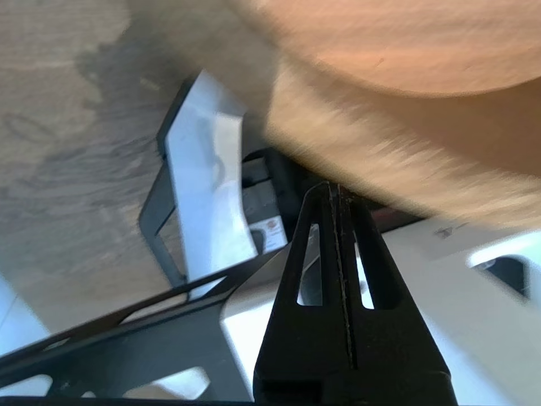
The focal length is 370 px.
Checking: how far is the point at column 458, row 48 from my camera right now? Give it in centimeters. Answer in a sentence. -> The depth of the point at column 458, row 48 is 19.4 centimeters.
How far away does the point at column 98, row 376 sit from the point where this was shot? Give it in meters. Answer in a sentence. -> Relative to the camera, the point at column 98, row 376 sits at a depth of 0.248 meters.
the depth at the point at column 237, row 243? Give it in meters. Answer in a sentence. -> In camera coordinates, the point at column 237, row 243 has a depth of 0.510 meters.
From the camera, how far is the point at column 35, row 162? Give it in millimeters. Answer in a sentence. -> Looking through the camera, the point at column 35, row 162 is about 671 millimeters away.
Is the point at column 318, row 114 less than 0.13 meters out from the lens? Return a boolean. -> True
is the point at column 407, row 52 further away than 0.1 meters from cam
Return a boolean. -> True
